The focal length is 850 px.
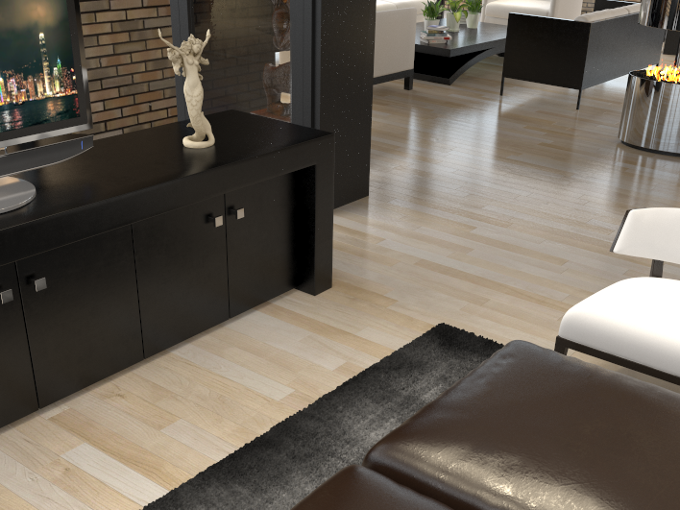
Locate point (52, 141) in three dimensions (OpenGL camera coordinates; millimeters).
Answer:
(-996, 389, -3040)

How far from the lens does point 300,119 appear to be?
188 inches

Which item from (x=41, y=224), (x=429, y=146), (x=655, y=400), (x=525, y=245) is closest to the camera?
(x=655, y=400)

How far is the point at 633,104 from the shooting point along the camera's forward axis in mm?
6480

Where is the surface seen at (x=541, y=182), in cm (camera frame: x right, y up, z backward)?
(135, 48, -567)

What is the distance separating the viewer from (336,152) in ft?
16.2

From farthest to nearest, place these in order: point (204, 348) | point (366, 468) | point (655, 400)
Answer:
point (204, 348) → point (655, 400) → point (366, 468)

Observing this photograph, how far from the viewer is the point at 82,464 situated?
108 inches

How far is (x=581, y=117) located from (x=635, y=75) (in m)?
0.98

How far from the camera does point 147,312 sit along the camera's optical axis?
3259 mm

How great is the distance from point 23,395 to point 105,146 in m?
1.07

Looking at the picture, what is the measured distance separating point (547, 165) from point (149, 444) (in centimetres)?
406

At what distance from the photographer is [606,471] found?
6.42 ft

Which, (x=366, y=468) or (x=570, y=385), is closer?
(x=366, y=468)

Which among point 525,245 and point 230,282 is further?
point 525,245

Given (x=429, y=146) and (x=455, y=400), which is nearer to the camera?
(x=455, y=400)

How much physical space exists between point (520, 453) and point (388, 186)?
3601 mm

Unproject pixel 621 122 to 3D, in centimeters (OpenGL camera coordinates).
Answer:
(220, 103, -665)

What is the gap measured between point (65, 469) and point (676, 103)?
519cm

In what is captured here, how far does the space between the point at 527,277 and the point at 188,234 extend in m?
1.77

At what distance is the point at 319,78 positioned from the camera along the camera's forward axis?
468cm

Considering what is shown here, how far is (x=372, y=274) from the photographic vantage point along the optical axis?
4.20 m

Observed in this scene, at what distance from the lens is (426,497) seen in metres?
1.91
